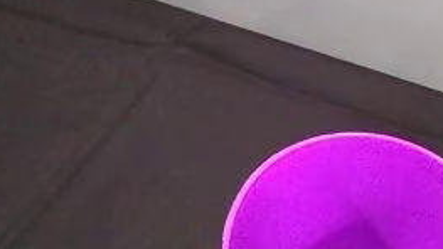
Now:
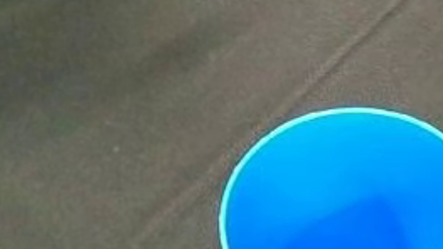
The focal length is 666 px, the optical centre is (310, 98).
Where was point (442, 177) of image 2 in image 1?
out of view
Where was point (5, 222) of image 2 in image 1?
out of view
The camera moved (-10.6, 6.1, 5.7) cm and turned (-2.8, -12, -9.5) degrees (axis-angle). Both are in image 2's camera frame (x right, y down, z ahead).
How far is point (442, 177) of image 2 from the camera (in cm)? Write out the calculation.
Match in image 1: out of view, so can't triangulate
Depth by eye ≈ 17.0 cm
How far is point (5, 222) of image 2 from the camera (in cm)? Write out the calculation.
Match in image 1: out of view, so can't triangulate
Depth by eye ≈ 24.7 cm
